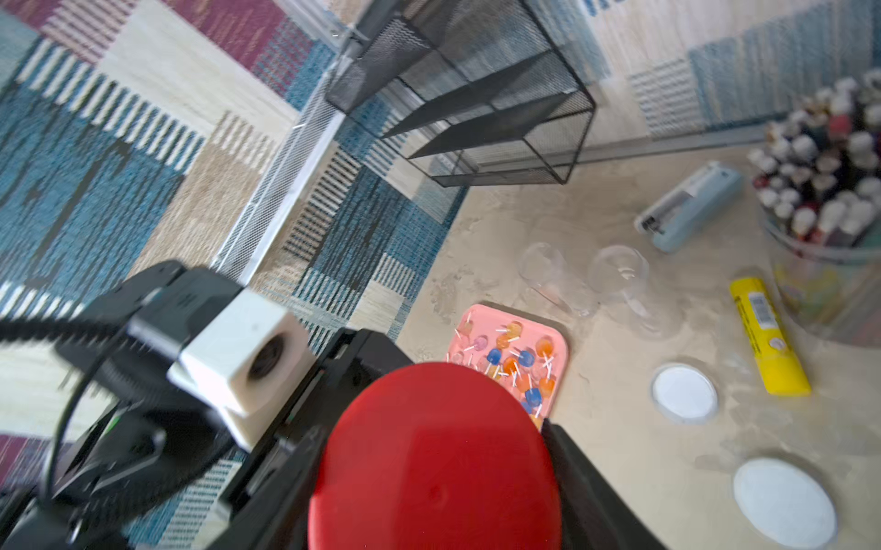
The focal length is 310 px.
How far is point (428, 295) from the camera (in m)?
0.730
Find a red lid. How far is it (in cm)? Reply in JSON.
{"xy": [436, 474], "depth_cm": 7.6}
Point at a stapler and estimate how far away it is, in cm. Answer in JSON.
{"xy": [708, 189], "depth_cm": 35.1}
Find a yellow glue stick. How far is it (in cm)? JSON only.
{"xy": [781, 371], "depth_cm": 25.6}
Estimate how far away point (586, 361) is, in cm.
39.8
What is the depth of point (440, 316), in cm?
66.3
